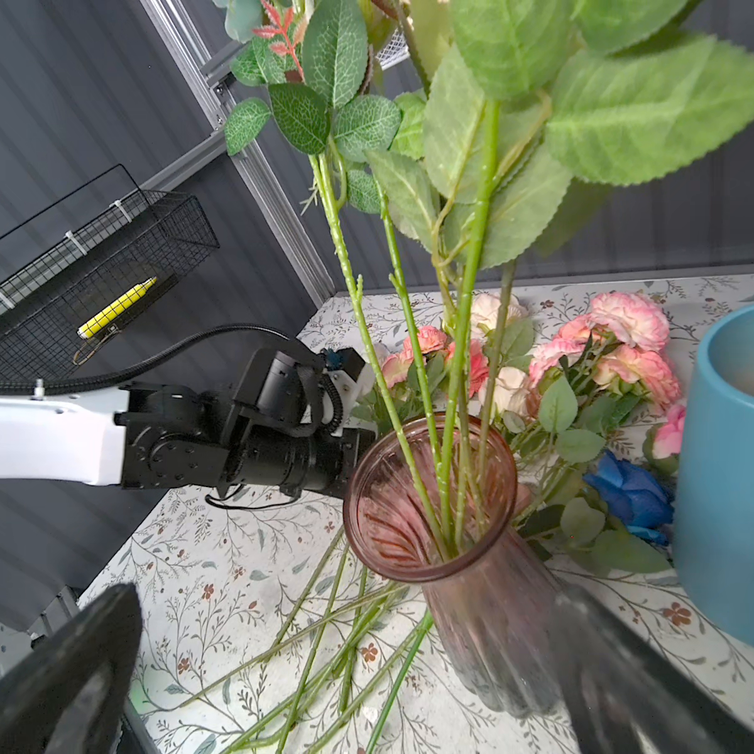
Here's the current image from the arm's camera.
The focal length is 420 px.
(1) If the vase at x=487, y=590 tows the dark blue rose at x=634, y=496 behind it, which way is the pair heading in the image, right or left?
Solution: Left.
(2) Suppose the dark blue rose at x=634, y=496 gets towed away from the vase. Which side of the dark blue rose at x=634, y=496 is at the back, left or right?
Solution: Left.
